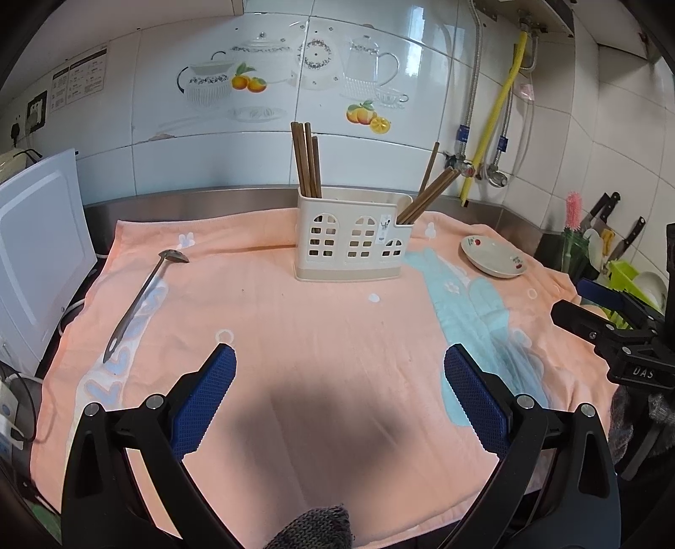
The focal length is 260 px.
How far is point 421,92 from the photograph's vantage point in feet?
1.470

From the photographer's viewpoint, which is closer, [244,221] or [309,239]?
[309,239]

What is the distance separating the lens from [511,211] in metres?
0.659

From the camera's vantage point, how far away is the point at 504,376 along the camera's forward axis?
299 mm

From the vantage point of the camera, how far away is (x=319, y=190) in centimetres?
35.0

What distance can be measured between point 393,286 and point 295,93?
1.320ft

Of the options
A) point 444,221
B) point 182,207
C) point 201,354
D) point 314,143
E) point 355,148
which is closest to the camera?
point 201,354

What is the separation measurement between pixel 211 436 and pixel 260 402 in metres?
0.067

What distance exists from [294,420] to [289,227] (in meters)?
0.362

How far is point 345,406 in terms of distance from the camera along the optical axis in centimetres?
25.3

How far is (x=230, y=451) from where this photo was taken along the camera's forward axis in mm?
187

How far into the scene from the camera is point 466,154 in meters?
0.568

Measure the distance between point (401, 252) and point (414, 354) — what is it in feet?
0.627

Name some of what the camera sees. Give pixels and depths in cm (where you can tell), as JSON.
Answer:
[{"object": "cream utensil holder", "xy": [350, 241], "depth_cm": 40.4}, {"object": "green rack", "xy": [625, 270]}, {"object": "small white dish", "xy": [494, 262], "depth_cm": 57.4}, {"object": "white microwave", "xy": [36, 254]}, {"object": "metal ladle", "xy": [141, 296], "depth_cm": 31.0}]

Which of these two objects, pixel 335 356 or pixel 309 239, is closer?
pixel 335 356

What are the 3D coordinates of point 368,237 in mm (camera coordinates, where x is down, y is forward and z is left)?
(-56, 407, -44)

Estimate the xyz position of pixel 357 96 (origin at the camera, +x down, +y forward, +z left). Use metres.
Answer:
(-0.348, 0.427, -0.034)

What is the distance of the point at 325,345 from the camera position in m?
0.322
